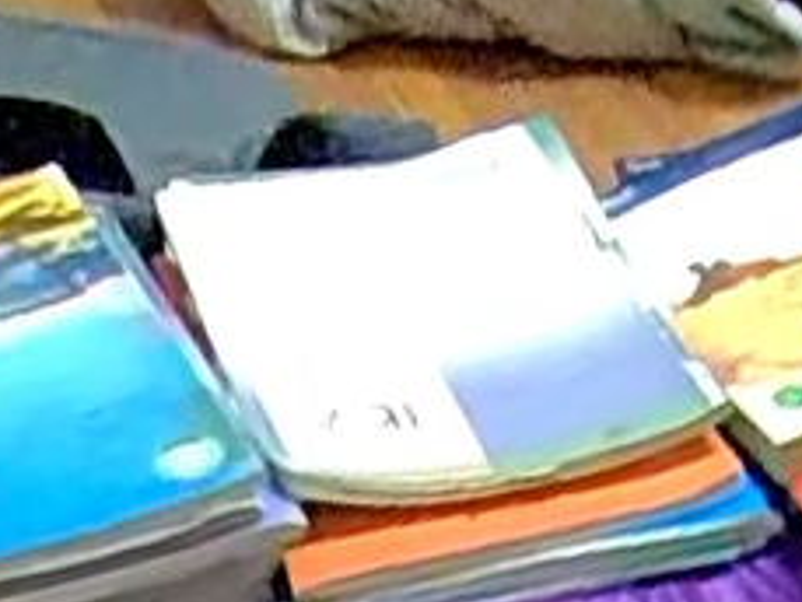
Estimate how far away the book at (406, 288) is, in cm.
105.1
